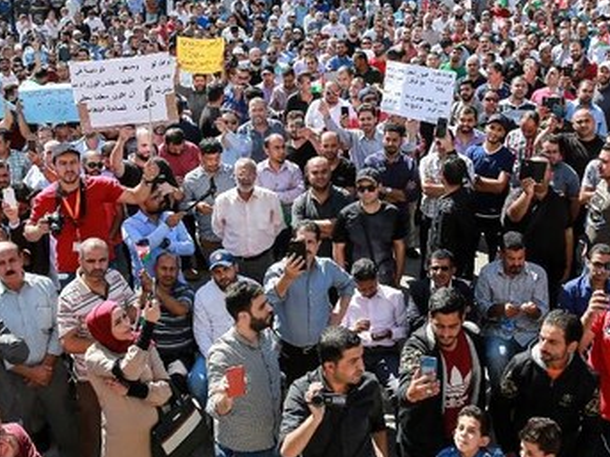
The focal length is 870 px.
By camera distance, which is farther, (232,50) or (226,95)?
(232,50)

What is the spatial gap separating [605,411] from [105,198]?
4296 millimetres

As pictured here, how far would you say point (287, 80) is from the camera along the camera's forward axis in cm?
1144

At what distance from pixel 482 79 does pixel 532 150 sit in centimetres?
363

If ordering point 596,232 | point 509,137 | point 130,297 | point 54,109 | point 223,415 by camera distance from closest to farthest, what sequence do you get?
point 223,415 → point 130,297 → point 596,232 → point 509,137 → point 54,109

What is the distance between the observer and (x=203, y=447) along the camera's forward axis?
6.44 metres

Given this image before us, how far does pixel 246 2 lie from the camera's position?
87.4 ft

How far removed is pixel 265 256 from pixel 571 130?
141 inches

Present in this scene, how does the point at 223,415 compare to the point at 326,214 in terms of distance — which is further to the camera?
the point at 326,214

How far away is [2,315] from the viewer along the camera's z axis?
557cm

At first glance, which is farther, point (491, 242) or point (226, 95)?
point (226, 95)

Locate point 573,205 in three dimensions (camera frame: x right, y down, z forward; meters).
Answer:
(2.24, -0.19, 7.24)

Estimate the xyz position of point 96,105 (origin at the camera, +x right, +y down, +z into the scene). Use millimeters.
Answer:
(-2021, -1193, 8436)

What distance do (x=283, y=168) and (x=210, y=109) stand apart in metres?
2.97

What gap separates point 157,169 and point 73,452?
2.61 m

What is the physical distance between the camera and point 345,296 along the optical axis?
5.89m

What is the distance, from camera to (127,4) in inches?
1079

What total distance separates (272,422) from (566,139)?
14.1 feet

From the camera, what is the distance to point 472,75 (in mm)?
11261

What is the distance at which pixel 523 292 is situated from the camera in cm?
614

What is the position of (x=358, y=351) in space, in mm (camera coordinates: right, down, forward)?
(253, 582, 4139)

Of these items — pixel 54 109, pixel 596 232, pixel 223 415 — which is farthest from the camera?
pixel 54 109

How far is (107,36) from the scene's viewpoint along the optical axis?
1911 cm
